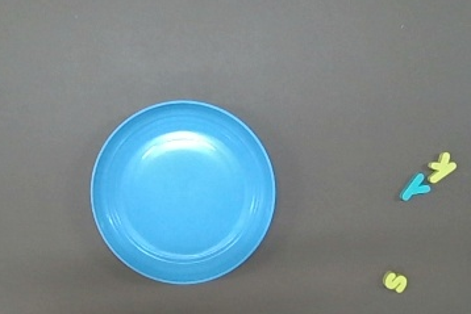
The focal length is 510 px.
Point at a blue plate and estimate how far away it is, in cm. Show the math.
Position in the image: (183, 181)
Edge pixels: (91, 192), (274, 192)
Span in pixels = 274 - 91 = 183 px
Physical span ≈ 19.7 cm
Distance = focal length × physical span / span in pixels = 510 × 19.7 / 183 = 54.9 cm
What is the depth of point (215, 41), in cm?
55.5
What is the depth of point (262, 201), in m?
0.554
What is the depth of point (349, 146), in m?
0.566
